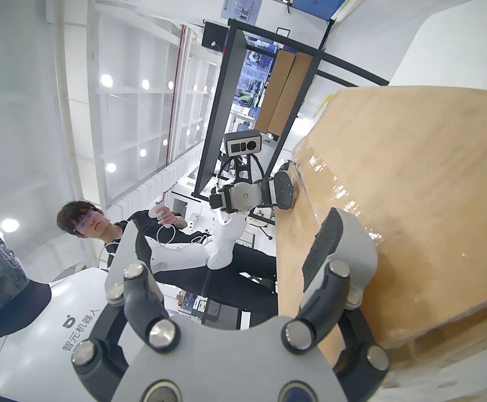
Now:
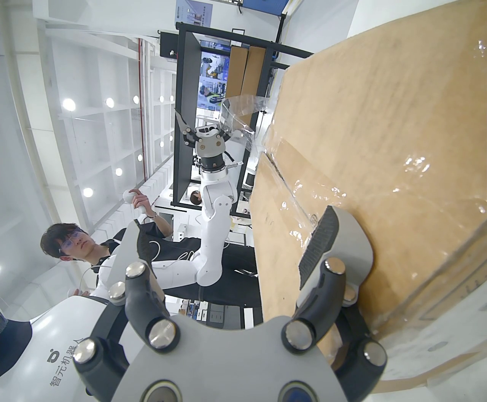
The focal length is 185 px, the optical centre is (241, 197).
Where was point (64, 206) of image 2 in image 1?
[87, 177]
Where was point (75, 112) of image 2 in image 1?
[111, 88]
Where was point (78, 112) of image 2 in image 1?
[114, 89]
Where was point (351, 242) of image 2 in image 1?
moved
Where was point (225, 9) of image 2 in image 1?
[274, 7]
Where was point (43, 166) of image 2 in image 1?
[75, 135]
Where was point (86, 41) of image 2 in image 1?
[132, 21]
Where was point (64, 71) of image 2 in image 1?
[108, 47]
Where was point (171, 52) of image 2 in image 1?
[213, 43]
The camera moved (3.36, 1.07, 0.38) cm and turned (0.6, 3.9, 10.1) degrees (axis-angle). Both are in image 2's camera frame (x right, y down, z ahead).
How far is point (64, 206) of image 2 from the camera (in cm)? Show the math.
Match in image 1: (87, 177)
Lens distortion: too large to triangulate
Depth ≈ 283.2 cm
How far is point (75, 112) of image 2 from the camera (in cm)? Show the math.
Match in image 1: (111, 88)
Lens distortion: too large to triangulate
Depth ≈ 290.0 cm
